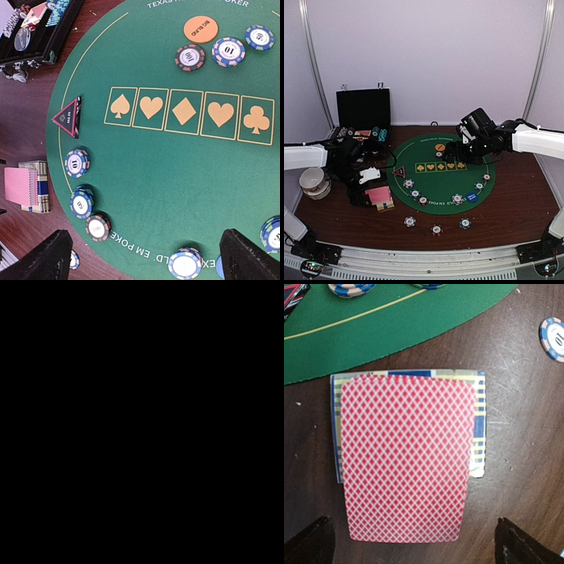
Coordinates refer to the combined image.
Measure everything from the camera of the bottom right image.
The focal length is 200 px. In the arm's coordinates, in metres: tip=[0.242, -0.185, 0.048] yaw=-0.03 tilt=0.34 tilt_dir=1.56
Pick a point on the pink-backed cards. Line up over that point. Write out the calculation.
Pink-backed cards: at (406, 459)
Spot straight below the gripper: (413, 526)
Error right in the picture: about -0.004 m
Error up in the picture: about 0.039 m
Picture right, in the arm's axes = (cos(yaw), sin(yaw)) = (cos(-0.03), sin(-0.03)) = (1.000, -0.030)
Picture up, in the arm's axes = (-sin(yaw), cos(yaw)) = (0.030, 1.000)
Move = error right * picture right + error up * picture up = -0.004 * (1.000, -0.030) + 0.039 * (0.030, 1.000) = (-0.003, 0.039) m
Goal = tip + move = (0.242, -0.185) + (-0.003, 0.039) = (0.239, -0.146) m
Distance to move = sqrt((-0.003)^2 + 0.039^2) = 0.039 m
Lined up before moving (within 0.02 m)? 0.039 >= 0.02, so no
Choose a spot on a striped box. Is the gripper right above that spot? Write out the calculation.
Striped box: at (480, 430)
Spot straight below the gripper: (413, 526)
Error right in the picture: about 0.037 m
Error up in the picture: about 0.052 m
Picture right, in the arm's axes = (cos(yaw), sin(yaw)) = (cos(-0.03), sin(-0.03)) = (1.000, -0.030)
Picture up, in the arm's axes = (-sin(yaw), cos(yaw)) = (0.030, 1.000)
Move = error right * picture right + error up * picture up = 0.037 * (1.000, -0.030) + 0.052 * (0.030, 1.000) = (0.039, 0.051) m
Goal = tip + move = (0.242, -0.185) + (0.039, 0.051) = (0.281, -0.134) m
Distance to move = sqrt(0.039^2 + 0.051^2) = 0.064 m
Lined up (within 0.02 m)? 0.064 >= 0.02, so no
